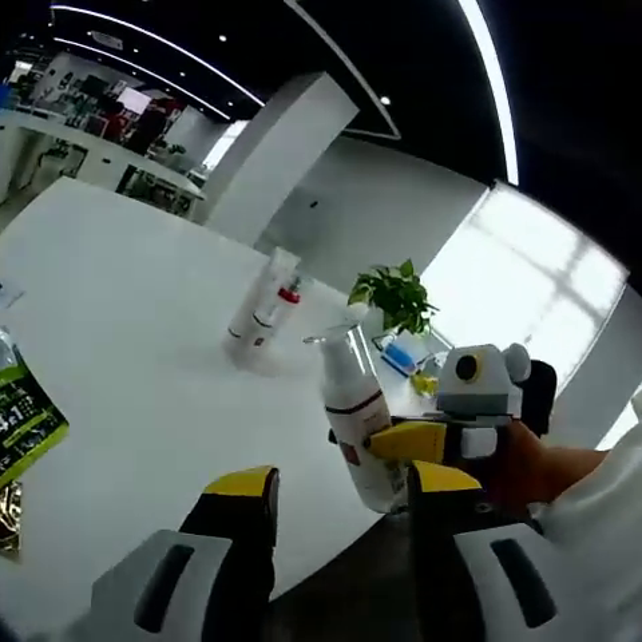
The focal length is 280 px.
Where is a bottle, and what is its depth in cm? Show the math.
Location: (355, 400)
Opposite edges: (331, 429), (388, 410)
Size in the image = sqrt((388 - 331)^2 + (429 - 410)^2) = 60 px
Actual size: about 3.4 cm
Depth = focal length * actual size / size in the image = 280 * 3.4 / 60 = 15.9 cm
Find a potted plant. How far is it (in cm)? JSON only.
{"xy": [393, 290], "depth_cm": 119.9}
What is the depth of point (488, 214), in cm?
242.5
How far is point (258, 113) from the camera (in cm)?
228.8
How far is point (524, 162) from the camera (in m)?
1.96
